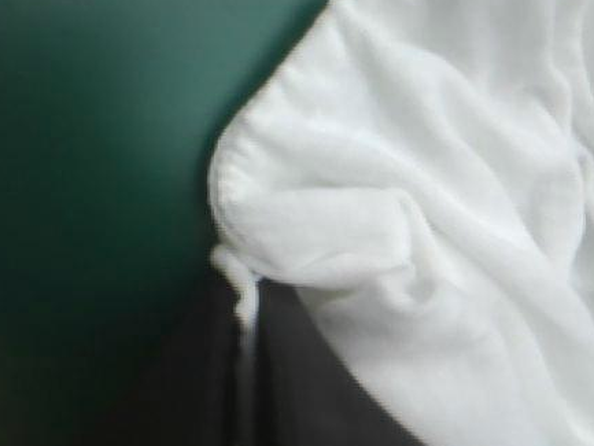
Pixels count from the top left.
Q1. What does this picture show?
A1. A blurry close-up shows a piece of white cloth against a dark green background, with dark shapes along the bottom.

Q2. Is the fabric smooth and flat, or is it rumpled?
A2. Rumpled, with soft folds

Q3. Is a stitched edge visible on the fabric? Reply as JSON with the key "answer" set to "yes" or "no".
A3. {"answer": "yes"}

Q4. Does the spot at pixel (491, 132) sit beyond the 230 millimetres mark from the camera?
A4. no

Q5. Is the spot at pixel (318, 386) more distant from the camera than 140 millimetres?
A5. no

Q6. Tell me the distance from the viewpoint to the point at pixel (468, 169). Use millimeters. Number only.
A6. 122

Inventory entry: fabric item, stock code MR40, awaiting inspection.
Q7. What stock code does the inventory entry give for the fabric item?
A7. The stock code is MR40.

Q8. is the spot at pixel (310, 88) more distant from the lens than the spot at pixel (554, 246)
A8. no

